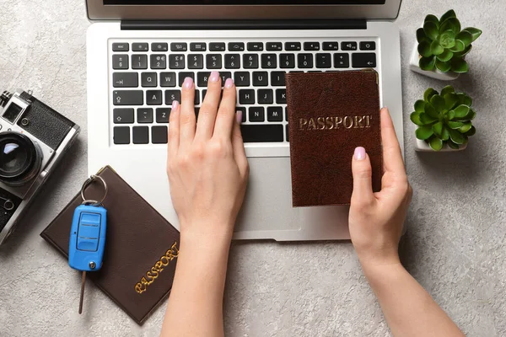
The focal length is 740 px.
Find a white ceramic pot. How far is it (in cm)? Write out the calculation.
Pixel: (426, 72)
Edges: (411, 56), (450, 80)
Apparent span = sqrt((450 - 411)^2 + (80 - 56)^2) = 46 px
Actual span: about 4.7 cm
Distance from the camera = focal length * actual span / apparent span = 740 * 4.7 / 46 = 75.6 cm
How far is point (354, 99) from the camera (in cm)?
68.9
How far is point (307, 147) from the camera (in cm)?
68.7
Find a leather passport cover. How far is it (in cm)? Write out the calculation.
Pixel: (125, 247)
Edges: (89, 184), (158, 302)
Apparent span = sqrt((158 - 89)^2 + (302 - 184)^2) = 137 px
Actual span: about 13.6 cm
Distance from the camera = focal length * actual span / apparent span = 740 * 13.6 / 137 = 73.5 cm
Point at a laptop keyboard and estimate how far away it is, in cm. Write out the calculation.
Pixel: (231, 59)
Edges: (112, 94), (375, 59)
Apparent span = sqrt((375 - 112)^2 + (94 - 59)^2) = 265 px
Actual span: about 26.2 cm
Distance from the camera = focal length * actual span / apparent span = 740 * 26.2 / 265 = 73.2 cm
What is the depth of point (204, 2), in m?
0.718
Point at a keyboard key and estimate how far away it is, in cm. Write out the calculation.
Pixel: (261, 132)
Edges: (241, 132), (282, 134)
Apparent span = sqrt((282 - 241)^2 + (134 - 132)^2) = 41 px
Actual span: about 4.1 cm
Distance from the camera = focal length * actual span / apparent span = 740 * 4.1 / 41 = 74.0 cm
